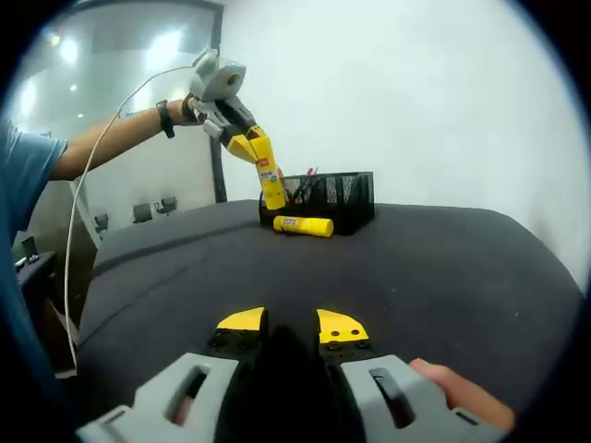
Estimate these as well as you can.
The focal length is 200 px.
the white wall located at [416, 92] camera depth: 377 millimetres
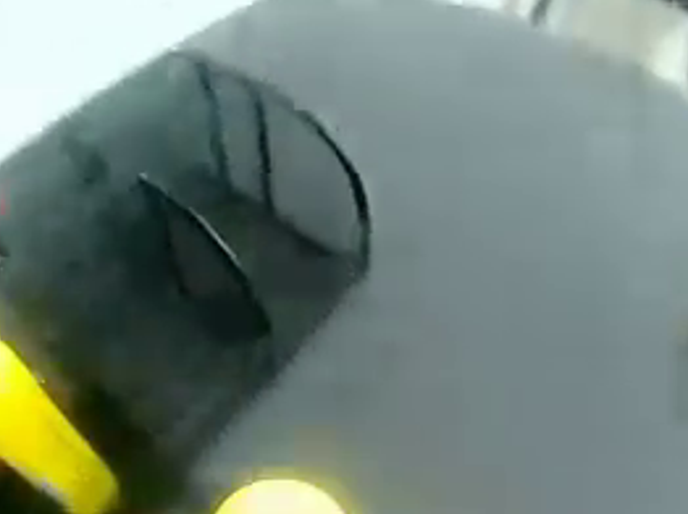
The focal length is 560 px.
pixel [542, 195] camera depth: 365 millimetres
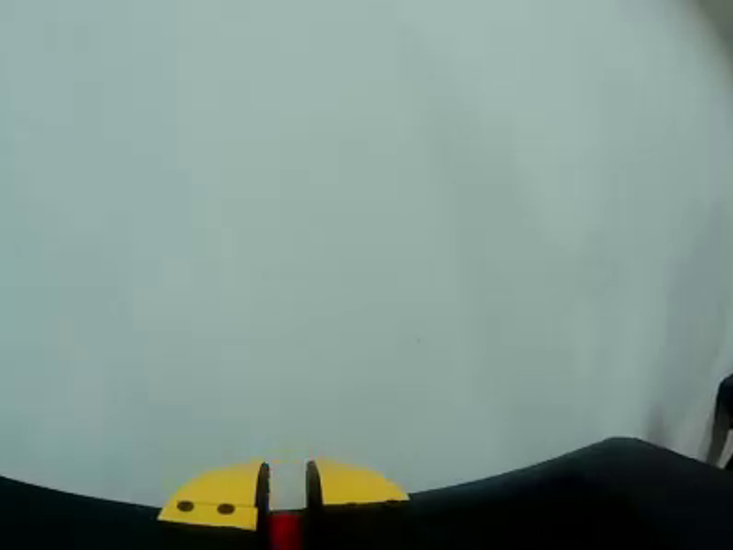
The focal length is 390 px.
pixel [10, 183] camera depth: 215 millimetres
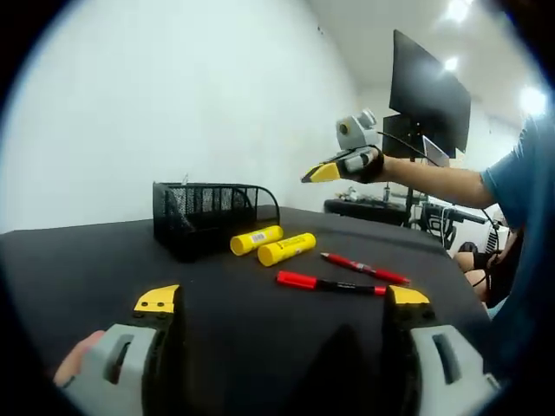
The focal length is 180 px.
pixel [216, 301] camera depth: 149 millimetres
